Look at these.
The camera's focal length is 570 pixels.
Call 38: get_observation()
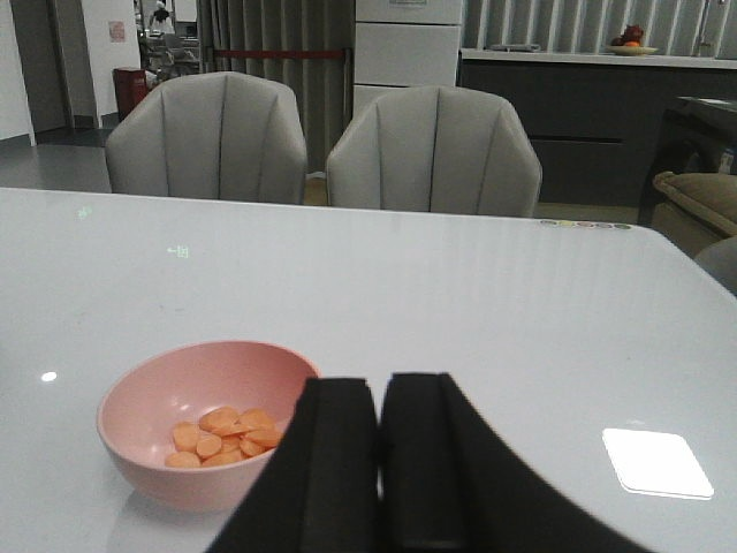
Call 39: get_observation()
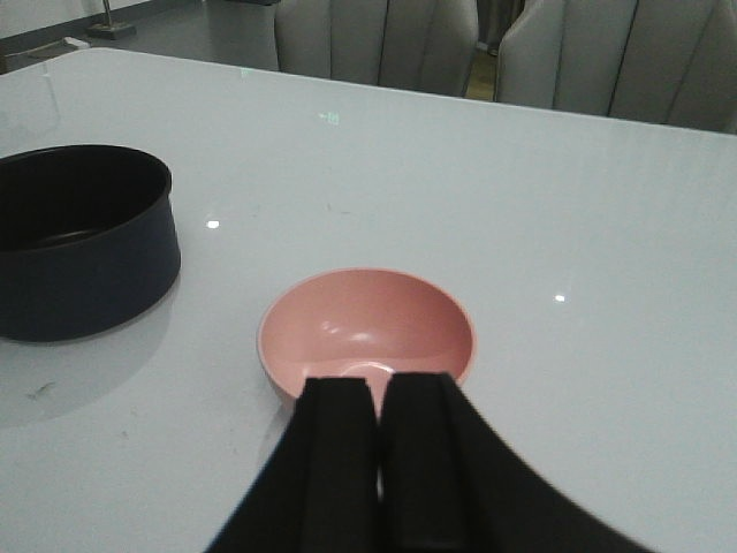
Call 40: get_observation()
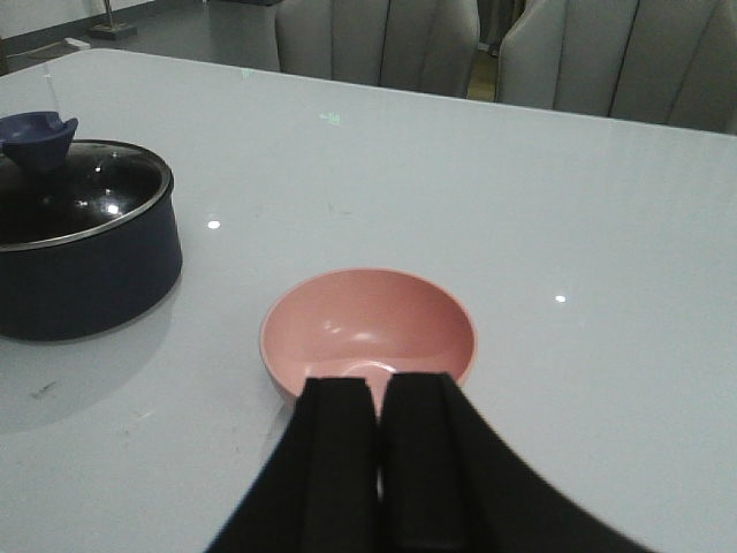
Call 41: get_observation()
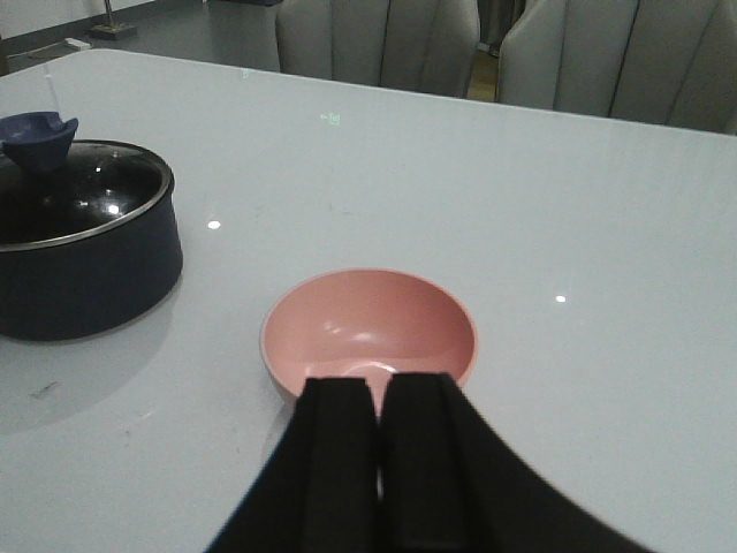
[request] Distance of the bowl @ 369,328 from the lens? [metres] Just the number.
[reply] 0.41
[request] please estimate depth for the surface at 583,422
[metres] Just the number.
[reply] 0.37
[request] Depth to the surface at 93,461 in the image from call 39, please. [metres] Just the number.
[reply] 0.34
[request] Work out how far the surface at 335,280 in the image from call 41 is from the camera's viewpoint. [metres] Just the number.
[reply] 0.40
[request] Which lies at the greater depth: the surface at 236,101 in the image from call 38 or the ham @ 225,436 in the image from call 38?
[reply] surface at 236,101 in the image from call 38
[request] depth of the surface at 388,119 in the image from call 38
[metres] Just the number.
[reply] 1.25
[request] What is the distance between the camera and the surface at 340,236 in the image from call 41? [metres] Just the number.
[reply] 0.55
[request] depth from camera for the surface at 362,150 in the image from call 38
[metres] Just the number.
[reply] 1.23
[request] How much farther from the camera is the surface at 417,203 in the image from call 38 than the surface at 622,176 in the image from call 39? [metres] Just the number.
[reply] 0.63
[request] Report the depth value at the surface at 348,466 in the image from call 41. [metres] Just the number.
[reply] 0.09
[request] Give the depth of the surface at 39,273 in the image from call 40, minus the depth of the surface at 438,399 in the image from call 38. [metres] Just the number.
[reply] 0.28
